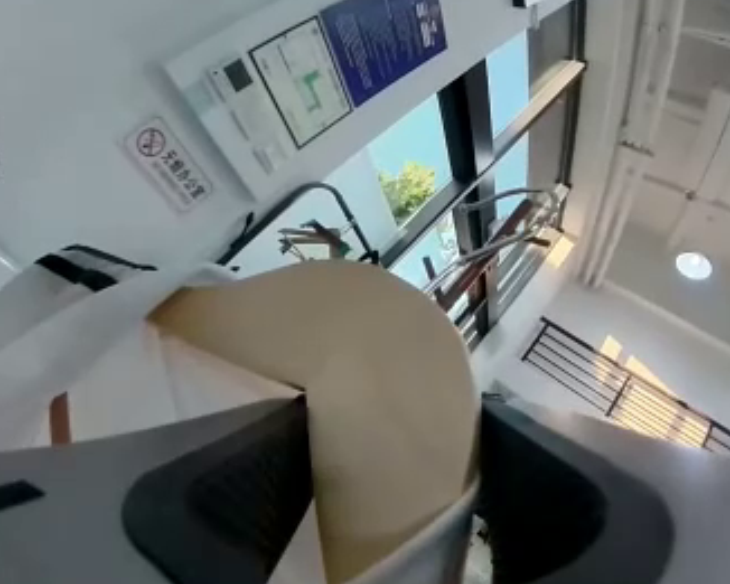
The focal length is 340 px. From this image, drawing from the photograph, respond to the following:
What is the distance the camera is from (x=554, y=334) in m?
5.115

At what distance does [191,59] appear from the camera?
591mm

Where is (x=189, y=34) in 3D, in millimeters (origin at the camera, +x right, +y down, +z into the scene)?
(-399, -535, 565)

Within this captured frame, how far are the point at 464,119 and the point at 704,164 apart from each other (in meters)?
3.739

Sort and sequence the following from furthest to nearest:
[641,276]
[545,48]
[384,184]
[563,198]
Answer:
[641,276] > [563,198] > [545,48] > [384,184]

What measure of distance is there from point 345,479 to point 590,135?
13.886 feet

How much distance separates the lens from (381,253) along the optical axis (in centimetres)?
196.6

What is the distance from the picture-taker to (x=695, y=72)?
210.0 centimetres

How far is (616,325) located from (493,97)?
4679 mm

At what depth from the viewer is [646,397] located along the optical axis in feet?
13.911

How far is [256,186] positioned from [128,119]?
35.9 cm

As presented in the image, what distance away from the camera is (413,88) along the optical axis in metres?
1.001

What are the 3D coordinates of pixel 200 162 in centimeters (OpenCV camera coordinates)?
(-41.7, -30.9, 76.6)

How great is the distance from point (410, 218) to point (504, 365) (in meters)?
3.745

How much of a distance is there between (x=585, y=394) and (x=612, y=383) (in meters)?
0.475

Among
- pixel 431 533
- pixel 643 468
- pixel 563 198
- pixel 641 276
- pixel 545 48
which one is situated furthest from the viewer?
pixel 641 276

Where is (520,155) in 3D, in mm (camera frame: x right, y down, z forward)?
(1468, -1258, 2805)

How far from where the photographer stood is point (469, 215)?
93.77 inches

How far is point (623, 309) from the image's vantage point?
15.761ft

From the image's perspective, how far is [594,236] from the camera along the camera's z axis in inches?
173.39

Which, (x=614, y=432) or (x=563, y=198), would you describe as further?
(x=563, y=198)

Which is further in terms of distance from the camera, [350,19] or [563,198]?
[563,198]

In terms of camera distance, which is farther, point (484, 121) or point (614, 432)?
point (484, 121)
